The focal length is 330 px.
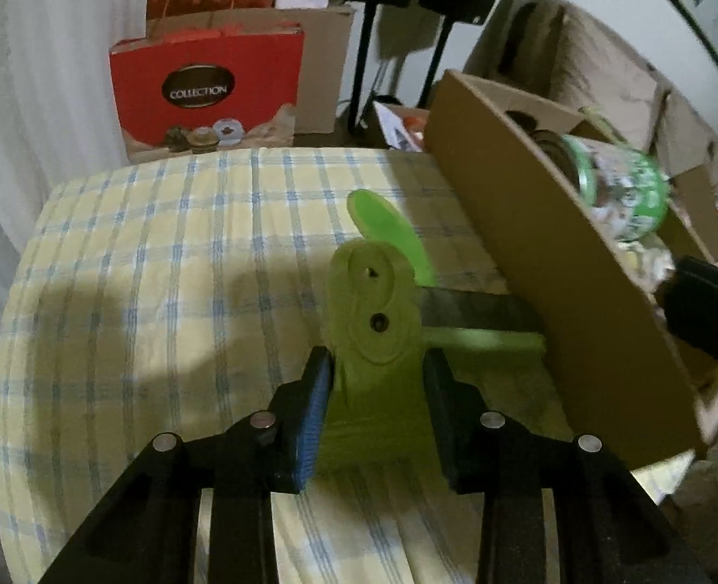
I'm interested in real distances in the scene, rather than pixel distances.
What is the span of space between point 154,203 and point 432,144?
268mm

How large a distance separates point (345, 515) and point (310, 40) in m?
0.617

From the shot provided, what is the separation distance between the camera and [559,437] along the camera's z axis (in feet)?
0.555

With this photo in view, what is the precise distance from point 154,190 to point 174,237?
0.063m

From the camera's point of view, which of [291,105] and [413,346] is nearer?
[413,346]

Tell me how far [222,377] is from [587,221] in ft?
0.713

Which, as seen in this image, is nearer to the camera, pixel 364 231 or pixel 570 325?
pixel 570 325

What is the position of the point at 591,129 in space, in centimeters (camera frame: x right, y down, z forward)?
(29.9, -20.6, 31.3)

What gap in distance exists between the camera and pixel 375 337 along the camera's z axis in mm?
121

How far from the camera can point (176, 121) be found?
422mm

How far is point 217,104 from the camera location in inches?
16.66

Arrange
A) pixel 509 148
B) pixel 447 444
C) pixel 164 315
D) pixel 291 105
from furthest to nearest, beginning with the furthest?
pixel 291 105
pixel 509 148
pixel 164 315
pixel 447 444

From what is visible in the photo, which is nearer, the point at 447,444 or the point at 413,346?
the point at 447,444

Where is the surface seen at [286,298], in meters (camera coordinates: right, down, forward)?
(-0.043, 0.004, 0.197)

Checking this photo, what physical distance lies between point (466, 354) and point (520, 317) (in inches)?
2.06

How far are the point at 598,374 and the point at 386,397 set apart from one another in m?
0.134

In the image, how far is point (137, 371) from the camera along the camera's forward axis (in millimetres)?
152

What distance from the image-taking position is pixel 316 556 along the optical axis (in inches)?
4.65

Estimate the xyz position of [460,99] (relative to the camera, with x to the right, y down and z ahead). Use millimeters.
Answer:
(89, -171, 250)

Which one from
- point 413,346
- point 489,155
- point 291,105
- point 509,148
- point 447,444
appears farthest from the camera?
point 291,105

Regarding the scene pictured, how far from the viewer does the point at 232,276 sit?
198 millimetres

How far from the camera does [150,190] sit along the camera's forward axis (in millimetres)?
225

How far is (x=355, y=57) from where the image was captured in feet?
2.591
